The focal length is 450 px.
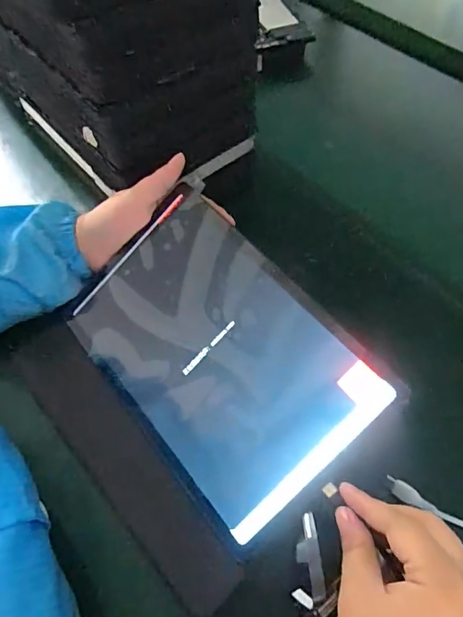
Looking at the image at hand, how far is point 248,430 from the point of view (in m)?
0.299

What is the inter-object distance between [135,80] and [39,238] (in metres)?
0.145

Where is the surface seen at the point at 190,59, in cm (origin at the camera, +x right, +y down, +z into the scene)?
(-3.3, -20.0, 36.8)

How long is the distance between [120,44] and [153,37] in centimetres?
2.5

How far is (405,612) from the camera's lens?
19.8cm

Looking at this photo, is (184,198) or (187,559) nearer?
(187,559)

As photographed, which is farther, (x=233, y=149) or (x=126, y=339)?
(x=233, y=149)

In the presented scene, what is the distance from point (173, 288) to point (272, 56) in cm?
43.9

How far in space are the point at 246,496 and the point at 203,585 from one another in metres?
0.060

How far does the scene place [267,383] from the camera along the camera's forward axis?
29.9 cm

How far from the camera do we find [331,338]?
0.289 meters

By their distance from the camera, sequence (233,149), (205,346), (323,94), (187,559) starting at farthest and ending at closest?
(323,94)
(233,149)
(205,346)
(187,559)

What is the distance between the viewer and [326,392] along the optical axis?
0.285 meters

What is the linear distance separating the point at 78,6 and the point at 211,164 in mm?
186

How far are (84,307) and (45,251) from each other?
53 millimetres

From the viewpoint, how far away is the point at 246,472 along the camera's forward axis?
292 millimetres

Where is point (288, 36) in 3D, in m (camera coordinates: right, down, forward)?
(0.078, -0.371, 0.624)

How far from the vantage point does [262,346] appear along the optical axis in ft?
1.005

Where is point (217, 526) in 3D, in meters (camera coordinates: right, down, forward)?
(-0.009, 0.142, 0.289)

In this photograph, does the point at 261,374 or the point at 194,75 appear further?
the point at 194,75

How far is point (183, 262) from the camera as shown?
353mm

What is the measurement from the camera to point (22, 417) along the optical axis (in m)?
0.363

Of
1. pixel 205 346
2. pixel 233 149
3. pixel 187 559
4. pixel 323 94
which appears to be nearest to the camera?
pixel 187 559
